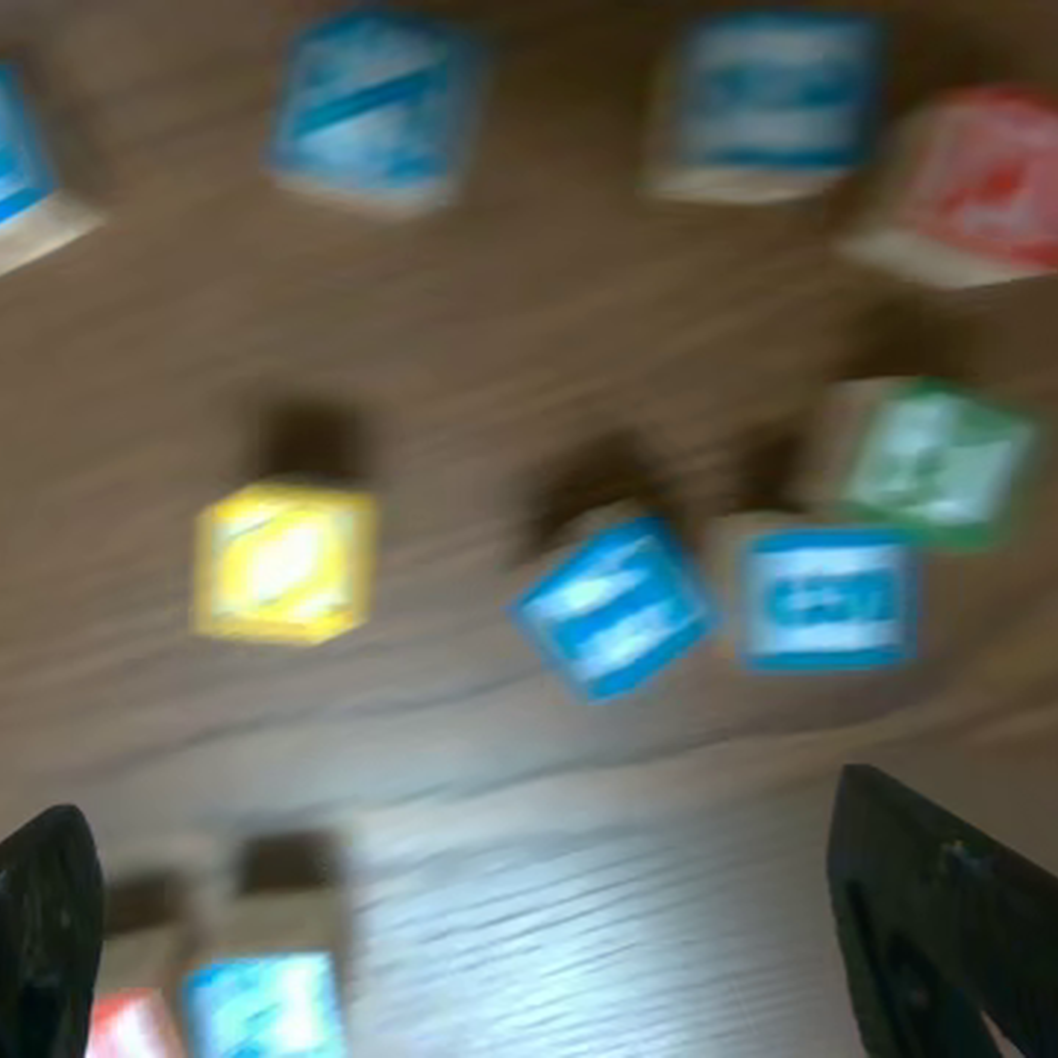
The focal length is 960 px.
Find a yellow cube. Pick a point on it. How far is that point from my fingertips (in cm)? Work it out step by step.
Where the fingertips would meet: pixel (434, 874), depth ≈ 9.5 cm
Yellow cube: pixel (286, 533), depth ≈ 20.7 cm
Forward = object depth - fingertip depth = 20.7 - 9.5 = 11.2 cm
Right of the fingertips ≈ -3.2 cm
Down from the fingertips ≈ -3.3 cm
Distance = √(forward² + right² + down²) = √(11.2² + (-3.2)² + (-3.3)²) = 12.1 cm
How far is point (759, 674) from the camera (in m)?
0.237
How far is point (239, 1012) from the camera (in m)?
0.224
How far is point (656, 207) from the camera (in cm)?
22.4
